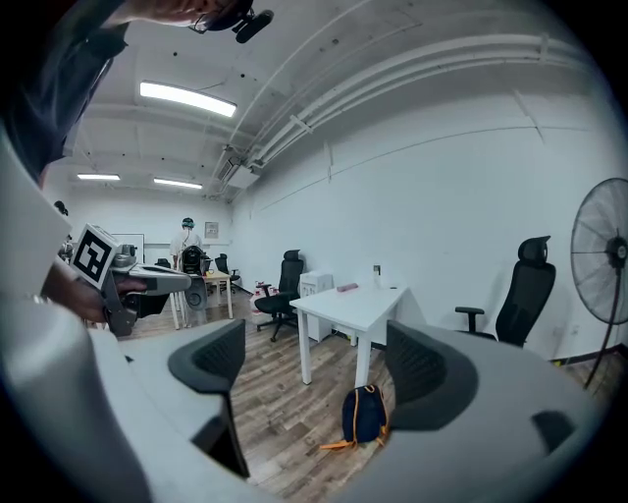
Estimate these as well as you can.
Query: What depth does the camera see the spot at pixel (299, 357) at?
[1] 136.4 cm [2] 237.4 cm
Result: 1
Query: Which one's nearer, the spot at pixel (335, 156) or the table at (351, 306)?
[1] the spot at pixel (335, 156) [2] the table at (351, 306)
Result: 2
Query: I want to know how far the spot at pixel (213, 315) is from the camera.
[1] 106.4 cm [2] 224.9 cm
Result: 2
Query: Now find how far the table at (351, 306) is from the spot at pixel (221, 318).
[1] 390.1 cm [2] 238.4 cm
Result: 2
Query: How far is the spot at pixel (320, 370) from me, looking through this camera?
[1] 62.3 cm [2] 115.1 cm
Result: 2
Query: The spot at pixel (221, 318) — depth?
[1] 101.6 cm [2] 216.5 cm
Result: 2
